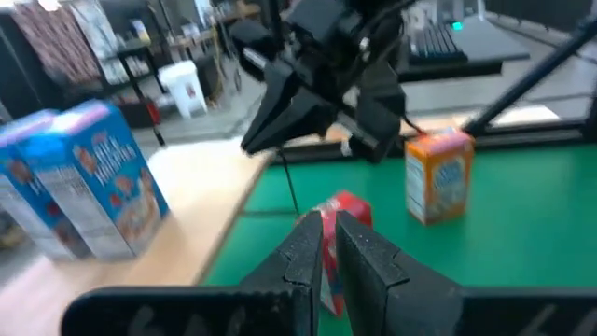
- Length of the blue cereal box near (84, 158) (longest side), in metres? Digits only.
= 0.137
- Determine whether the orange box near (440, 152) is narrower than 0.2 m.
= Yes
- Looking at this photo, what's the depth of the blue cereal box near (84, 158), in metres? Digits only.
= 0.238
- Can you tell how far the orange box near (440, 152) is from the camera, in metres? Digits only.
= 0.385
